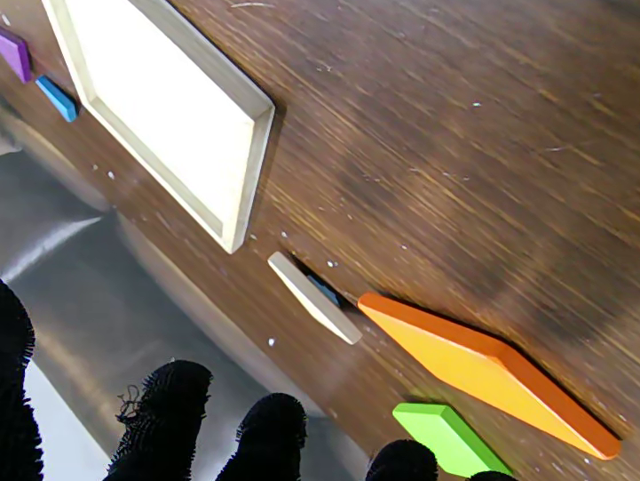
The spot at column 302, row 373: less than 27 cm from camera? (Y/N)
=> N
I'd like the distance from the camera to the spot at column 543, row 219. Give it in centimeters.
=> 14.0
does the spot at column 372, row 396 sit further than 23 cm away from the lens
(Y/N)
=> Y
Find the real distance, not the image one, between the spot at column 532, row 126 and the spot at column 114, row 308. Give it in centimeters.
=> 56.5
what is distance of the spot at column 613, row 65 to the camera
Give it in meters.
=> 0.105
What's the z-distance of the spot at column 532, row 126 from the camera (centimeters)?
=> 12.5
